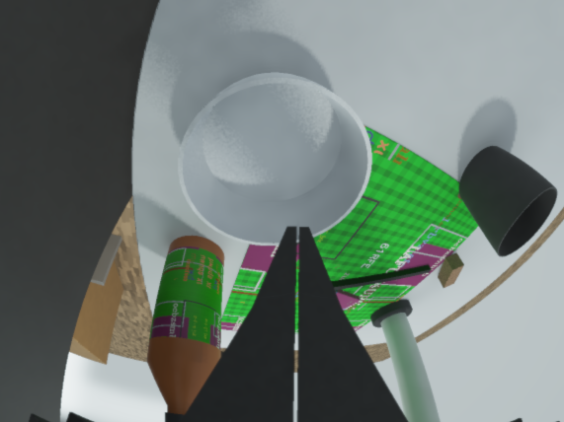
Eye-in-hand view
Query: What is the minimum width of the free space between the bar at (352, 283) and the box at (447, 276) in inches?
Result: 1.3
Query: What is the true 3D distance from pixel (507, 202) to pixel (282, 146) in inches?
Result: 8.0
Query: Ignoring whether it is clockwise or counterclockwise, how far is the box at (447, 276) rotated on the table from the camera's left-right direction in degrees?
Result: 72
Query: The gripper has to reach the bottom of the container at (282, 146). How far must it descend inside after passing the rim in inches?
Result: 1.8
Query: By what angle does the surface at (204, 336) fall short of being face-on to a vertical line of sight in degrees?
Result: 90
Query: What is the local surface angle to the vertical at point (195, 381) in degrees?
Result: 29
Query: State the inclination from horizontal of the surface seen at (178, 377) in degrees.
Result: 61
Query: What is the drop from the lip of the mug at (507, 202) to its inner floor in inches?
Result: 3.2
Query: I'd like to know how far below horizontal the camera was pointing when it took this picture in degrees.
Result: 49
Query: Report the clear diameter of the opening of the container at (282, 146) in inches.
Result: 4.3
